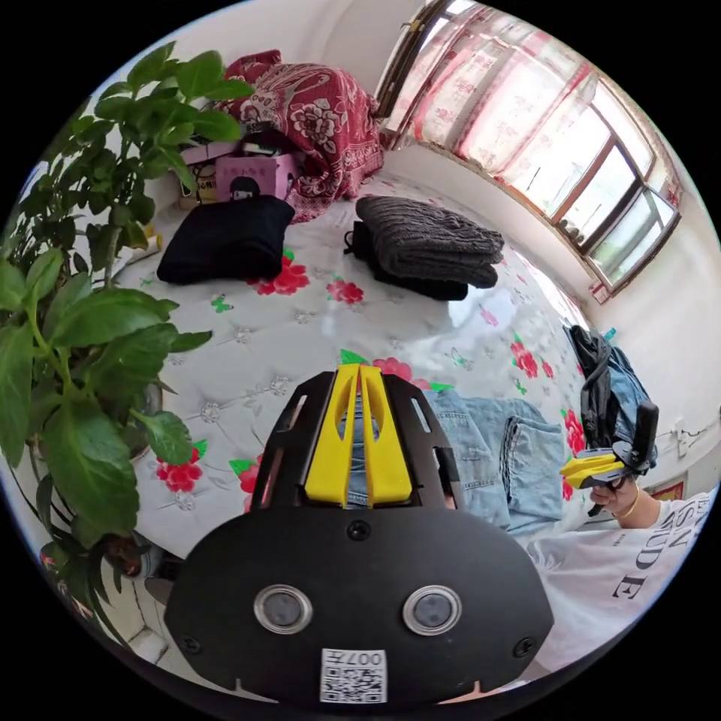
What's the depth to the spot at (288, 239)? 502 millimetres.
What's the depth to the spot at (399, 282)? 517 millimetres.
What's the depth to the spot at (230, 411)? 281 millimetres.
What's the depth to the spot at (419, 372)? 417 millimetres.
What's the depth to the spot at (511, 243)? 1331 millimetres.
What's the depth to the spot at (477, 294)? 667 millimetres.
